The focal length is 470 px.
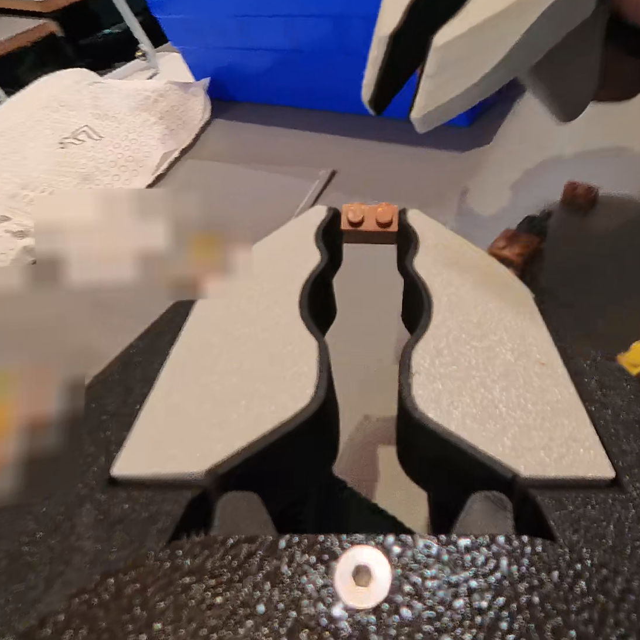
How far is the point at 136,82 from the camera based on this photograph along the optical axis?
42.7 cm

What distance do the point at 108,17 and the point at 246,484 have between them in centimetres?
190.3

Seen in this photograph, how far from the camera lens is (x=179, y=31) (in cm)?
37.6

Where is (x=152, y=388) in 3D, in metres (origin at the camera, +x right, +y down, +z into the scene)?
(-0.025, 0.010, 0.079)

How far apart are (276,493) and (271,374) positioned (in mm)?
17

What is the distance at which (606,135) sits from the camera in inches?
10.37

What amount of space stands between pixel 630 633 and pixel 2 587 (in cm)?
6.5

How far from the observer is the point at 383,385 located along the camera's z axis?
20.4cm

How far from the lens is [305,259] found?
0.340 ft

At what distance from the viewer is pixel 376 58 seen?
13.1cm

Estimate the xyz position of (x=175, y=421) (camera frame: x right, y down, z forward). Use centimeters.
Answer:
(-2.0, 1.4, 7.4)

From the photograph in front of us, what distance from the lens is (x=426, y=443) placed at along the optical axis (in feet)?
0.232

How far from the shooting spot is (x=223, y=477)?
67 mm

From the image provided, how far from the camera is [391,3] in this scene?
0.132 meters

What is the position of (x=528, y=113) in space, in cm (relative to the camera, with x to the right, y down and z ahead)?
(14.6, -14.4, 29.8)
